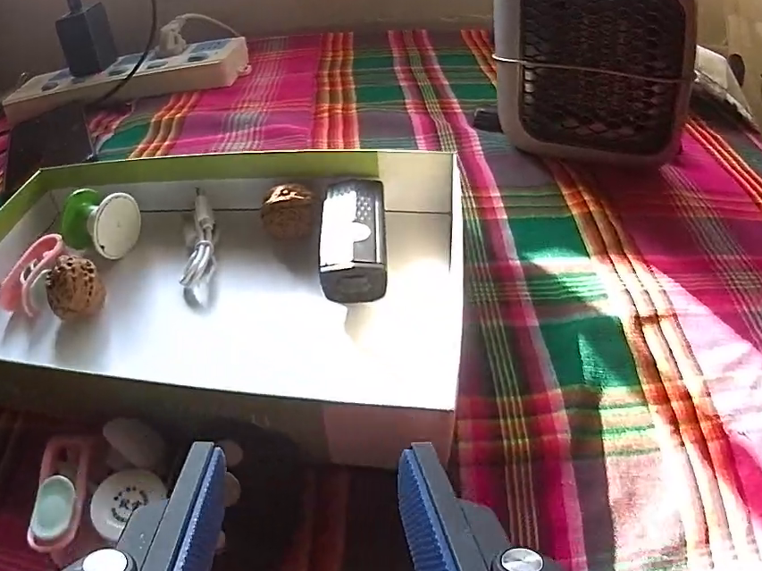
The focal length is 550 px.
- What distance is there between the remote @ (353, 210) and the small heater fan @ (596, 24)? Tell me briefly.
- The straight-line distance between the remote @ (353, 210) and the small heater fan @ (596, 24) is 17.0 cm.
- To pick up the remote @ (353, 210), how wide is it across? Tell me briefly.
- The true width of the remote @ (353, 210) is 2.7 cm.
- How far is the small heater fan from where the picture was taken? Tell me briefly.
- The small heater fan has a depth from the camera of 23.0 cm.
